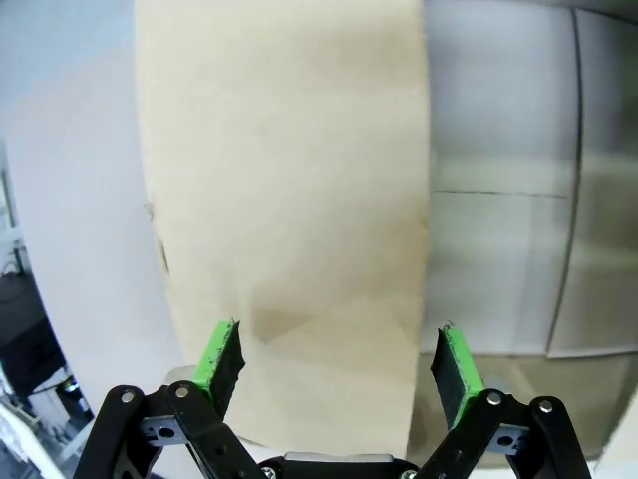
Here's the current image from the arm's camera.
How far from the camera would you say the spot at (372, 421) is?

The camera is 14.4 centimeters from the spot at (372, 421).

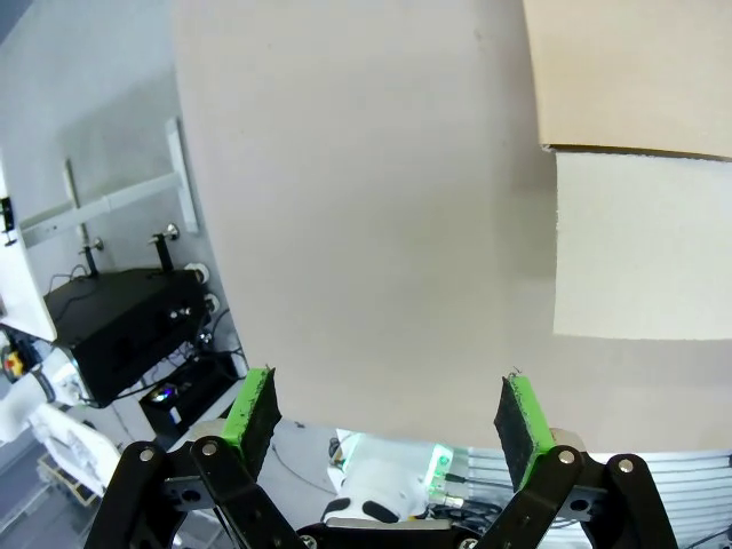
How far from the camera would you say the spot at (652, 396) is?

The camera is 34.4 centimeters from the spot at (652, 396).

